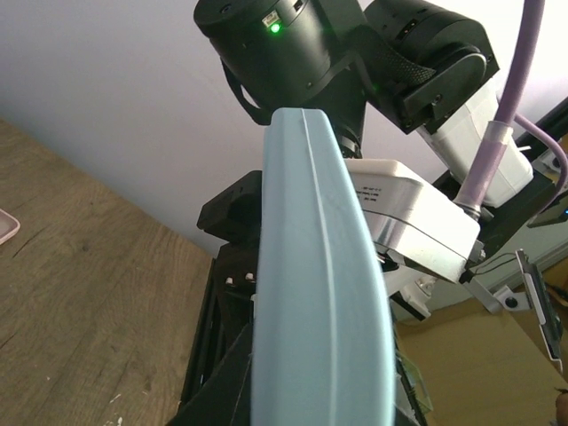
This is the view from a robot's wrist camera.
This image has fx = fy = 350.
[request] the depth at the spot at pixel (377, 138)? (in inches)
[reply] It's roughly 26.5 inches from the lens.
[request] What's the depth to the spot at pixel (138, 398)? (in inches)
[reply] The camera is 15.2 inches from the spot at pixel (138, 398).
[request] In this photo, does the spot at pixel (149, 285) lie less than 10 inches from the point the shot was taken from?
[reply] no
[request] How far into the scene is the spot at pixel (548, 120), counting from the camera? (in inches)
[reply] Close to 25.6 inches.
